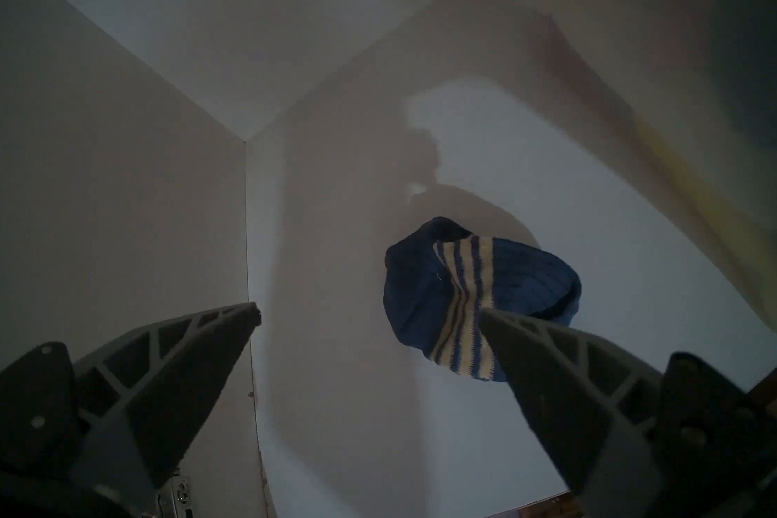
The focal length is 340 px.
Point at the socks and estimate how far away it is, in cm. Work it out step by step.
Pixel: (470, 296)
Edges: (452, 371), (496, 237)
Span in the image = sqrt((496 - 452)^2 + (371 - 237)^2) = 141 px
Real span: about 8.3 cm
Depth = focal length * real span / span in the image = 340 * 8.3 / 141 = 20.0 cm
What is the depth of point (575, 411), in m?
0.06
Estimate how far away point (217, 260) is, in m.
0.38
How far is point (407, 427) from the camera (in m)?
0.23
